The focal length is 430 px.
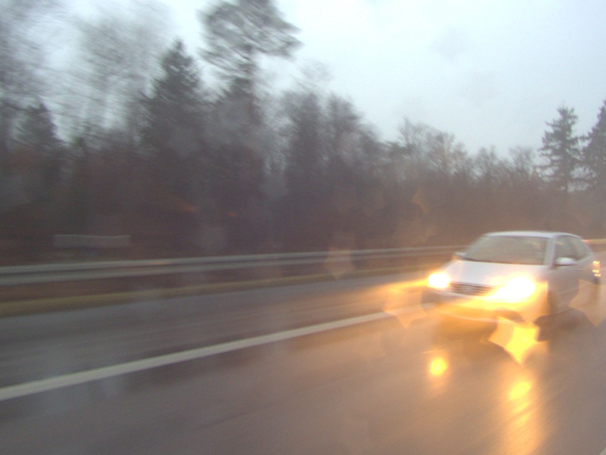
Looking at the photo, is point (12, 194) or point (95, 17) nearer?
point (95, 17)

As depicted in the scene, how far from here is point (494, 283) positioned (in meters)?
6.28

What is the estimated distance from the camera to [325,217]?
103ft

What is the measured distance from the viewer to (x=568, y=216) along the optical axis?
6406cm

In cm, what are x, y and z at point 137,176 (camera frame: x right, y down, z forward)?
(-1264, -376, 3267)

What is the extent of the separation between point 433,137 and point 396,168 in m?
28.8

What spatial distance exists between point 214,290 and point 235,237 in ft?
64.8

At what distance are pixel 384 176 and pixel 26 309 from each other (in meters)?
45.1

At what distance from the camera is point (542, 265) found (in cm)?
653

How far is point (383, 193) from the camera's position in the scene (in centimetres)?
5541

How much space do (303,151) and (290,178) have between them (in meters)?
2.51

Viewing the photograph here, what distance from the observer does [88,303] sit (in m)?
8.17

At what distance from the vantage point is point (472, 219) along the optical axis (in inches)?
2017

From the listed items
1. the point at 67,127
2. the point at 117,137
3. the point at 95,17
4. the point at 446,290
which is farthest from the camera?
the point at 67,127

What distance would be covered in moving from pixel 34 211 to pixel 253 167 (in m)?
15.2

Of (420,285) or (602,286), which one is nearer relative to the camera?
(602,286)

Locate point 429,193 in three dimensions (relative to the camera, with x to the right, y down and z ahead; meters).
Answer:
(20.87, -5.33, 72.26)

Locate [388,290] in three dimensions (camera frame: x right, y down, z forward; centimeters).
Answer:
(200, 140, 1020)

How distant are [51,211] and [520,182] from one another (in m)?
71.4

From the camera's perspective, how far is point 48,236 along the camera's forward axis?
89.3 feet

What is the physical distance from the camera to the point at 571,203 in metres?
63.9

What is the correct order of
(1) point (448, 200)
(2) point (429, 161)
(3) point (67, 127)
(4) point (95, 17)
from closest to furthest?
1. (4) point (95, 17)
2. (3) point (67, 127)
3. (1) point (448, 200)
4. (2) point (429, 161)
